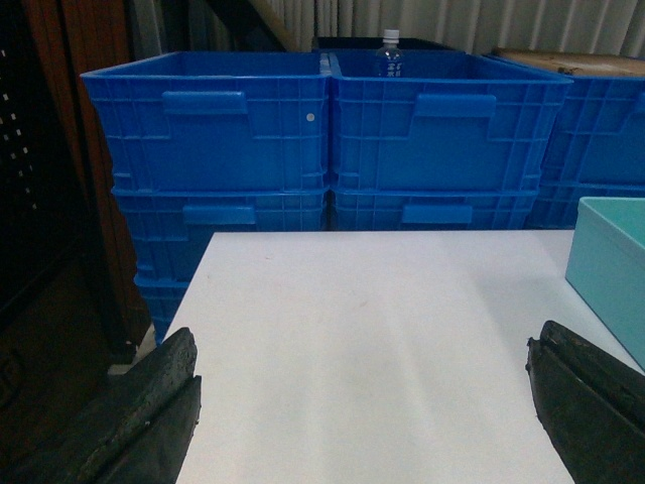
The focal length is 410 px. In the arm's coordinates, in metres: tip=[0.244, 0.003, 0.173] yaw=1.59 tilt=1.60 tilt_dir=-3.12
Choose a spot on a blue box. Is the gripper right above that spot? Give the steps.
Blue box: pixel (611, 261)
Going straight down, the gripper lands: below the image
Gap right in the image ≈ 0.275 m
Gap up in the image ≈ 0.273 m
Image right, in the arm's axes = (cos(yaw), sin(yaw)) = (cos(1.59), sin(1.59)) = (-0.019, 1.000)
Image up, in the arm's axes = (-sin(yaw), cos(yaw)) = (-1.000, -0.019)
Move = gap right * image right + gap up * image up = 0.275 * (-0.019, 1.000) + 0.273 * (-1.000, -0.019) = (-0.278, 0.270) m
Target = tip + move = (0.244, 0.003) + (-0.278, 0.270) = (-0.034, 0.273) m
Length of the move = sqrt((-0.278)^2 + 0.270^2) = 0.388 m
Lined up (within 0.02 m)? 0.388 >= 0.02, so no
